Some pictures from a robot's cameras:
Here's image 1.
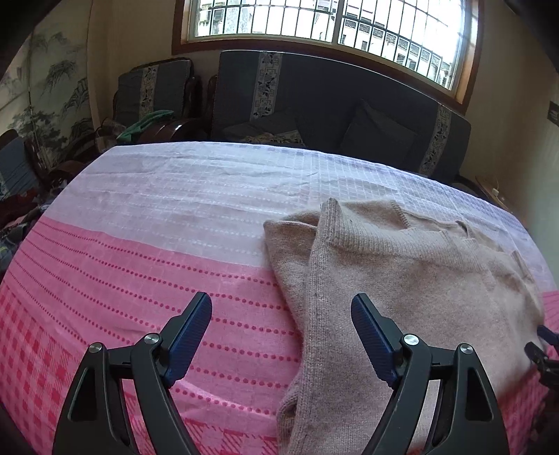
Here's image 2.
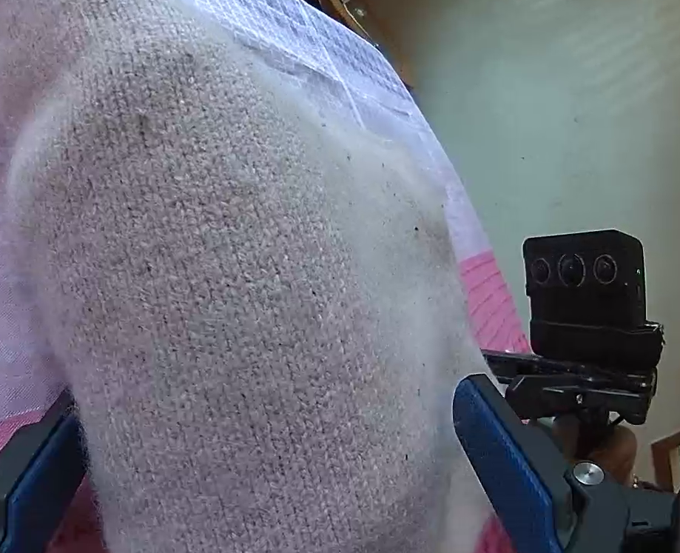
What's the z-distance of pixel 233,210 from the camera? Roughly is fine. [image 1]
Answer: Its depth is about 23 centimeters.
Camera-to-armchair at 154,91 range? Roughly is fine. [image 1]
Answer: The depth is 89 centimeters.
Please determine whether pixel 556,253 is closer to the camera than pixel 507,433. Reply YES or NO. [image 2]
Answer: NO
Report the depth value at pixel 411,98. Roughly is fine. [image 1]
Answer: I'd say 83 centimeters.
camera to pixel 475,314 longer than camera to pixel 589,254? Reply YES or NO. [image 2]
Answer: YES
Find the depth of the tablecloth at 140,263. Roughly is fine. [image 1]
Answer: About 17 centimeters.
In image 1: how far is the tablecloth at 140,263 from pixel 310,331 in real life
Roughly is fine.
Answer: Around 16 centimeters, point to point.
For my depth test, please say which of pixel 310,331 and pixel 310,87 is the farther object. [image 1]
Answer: Pixel 310,87, I'd say.
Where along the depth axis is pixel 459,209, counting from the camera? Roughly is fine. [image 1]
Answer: 33 centimeters from the camera.
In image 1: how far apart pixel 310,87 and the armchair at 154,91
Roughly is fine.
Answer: Estimated: 91 centimeters.
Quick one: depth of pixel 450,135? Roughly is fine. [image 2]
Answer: It's roughly 159 centimeters from the lens.
